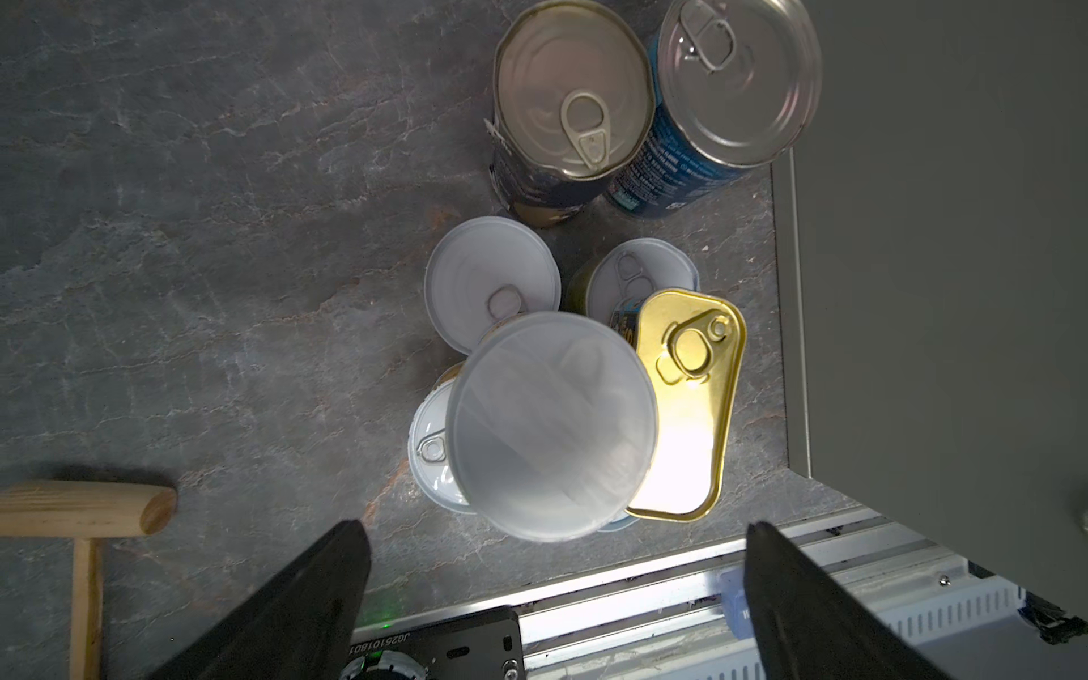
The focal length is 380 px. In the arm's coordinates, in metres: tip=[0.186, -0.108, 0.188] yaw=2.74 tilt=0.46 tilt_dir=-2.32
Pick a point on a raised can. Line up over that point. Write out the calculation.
Raised can: at (553, 423)
Spot straight below the gripper: (531, 489)
Offset right in the image ≈ 0.008 m
Offset up in the image ≈ 0.021 m
Image right, in the arm's axes = (cos(yaw), sin(yaw)) = (cos(2.74), sin(2.74)) = (-0.920, 0.391)
Image up, in the arm's axes = (-sin(yaw), cos(yaw)) = (-0.391, -0.920)
Move = offset right × image right + offset up × image up = 0.008 × (-0.920, 0.391) + 0.021 × (-0.391, -0.920) = (-0.016, -0.016) m
Target = tip + move = (0.186, -0.108) + (-0.016, -0.016) = (0.170, -0.124) m
Length of the move = √((-0.016)² + (-0.016)²) = 0.023 m
Lined up before the move (within 0.02 m)? 0.023 ≥ 0.02, so no
